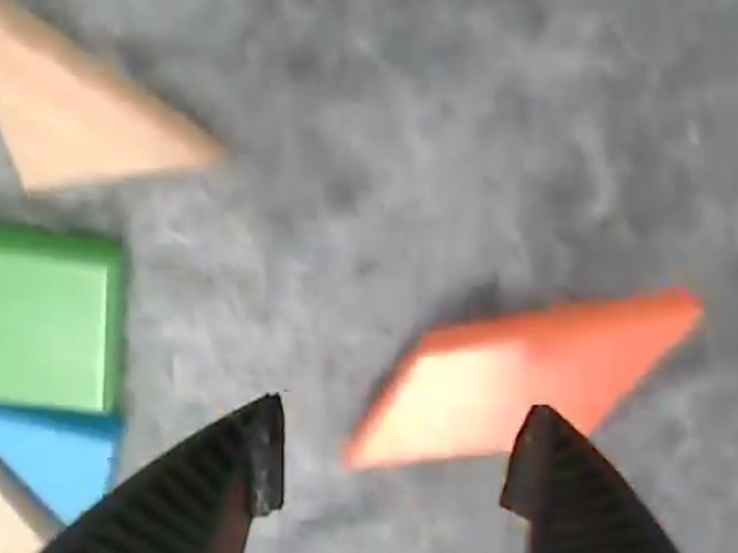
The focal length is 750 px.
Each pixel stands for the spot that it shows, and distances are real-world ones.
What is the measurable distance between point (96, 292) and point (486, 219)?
2.89 inches

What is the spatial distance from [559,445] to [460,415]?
41 millimetres

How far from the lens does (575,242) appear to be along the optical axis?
0.14 metres

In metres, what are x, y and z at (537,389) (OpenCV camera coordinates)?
(0.033, 0.022, 0.150)

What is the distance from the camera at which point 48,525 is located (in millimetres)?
164

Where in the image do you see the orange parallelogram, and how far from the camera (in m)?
(531, 374), 0.148 m

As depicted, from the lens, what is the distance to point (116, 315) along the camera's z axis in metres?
0.14

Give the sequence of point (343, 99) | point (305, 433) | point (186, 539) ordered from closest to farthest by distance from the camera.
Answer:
1. point (186, 539)
2. point (343, 99)
3. point (305, 433)

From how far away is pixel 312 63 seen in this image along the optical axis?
12.5cm

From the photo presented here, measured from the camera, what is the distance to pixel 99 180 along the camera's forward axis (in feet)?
0.44

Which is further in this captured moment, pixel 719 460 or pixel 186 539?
pixel 719 460

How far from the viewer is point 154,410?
0.16 metres

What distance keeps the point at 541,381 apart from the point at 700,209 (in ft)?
0.14

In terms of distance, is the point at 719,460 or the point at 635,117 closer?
the point at 635,117

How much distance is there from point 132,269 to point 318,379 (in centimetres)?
4.4

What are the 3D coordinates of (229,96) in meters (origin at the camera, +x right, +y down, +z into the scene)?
(-0.024, -0.031, 0.127)

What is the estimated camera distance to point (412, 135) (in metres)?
0.13

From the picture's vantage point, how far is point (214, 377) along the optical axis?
0.510 ft
